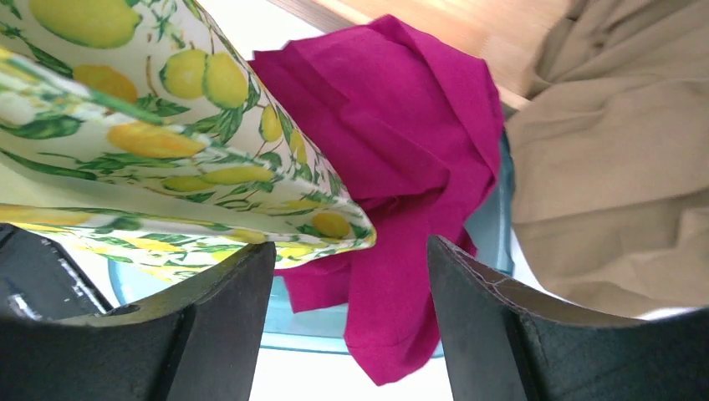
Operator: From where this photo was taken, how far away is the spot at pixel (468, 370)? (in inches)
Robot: 3.8 in
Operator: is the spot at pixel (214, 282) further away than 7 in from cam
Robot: no
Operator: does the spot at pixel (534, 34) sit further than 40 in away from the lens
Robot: no
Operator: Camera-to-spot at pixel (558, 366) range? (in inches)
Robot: 2.2 in
